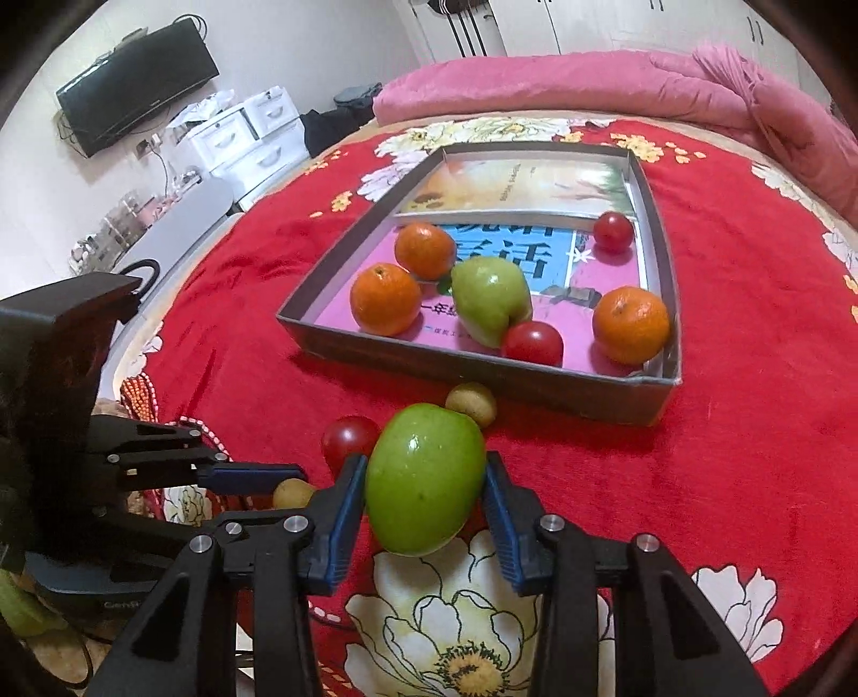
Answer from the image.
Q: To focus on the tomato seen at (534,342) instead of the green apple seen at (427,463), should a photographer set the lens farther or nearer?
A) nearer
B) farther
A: B
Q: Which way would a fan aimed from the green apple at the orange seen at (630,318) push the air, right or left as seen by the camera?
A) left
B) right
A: B
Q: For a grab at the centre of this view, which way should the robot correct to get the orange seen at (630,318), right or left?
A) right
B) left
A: A
